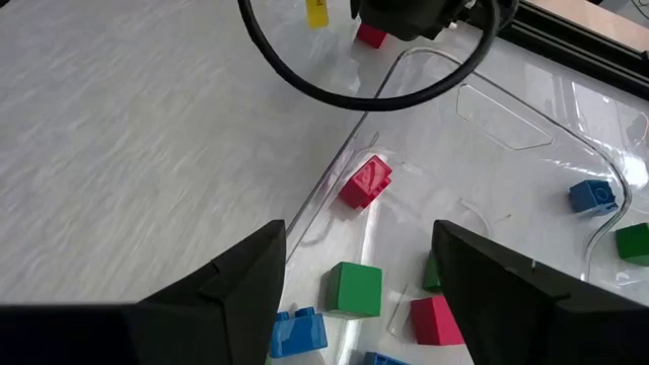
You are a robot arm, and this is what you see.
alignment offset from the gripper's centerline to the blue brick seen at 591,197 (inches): 9.7 to the right / 2.7 down
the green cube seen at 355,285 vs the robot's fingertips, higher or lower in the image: lower
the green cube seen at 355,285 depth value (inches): 8.6
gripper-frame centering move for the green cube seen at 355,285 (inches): 0.4 to the right / 3.4 down
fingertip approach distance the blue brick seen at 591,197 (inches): 7.7
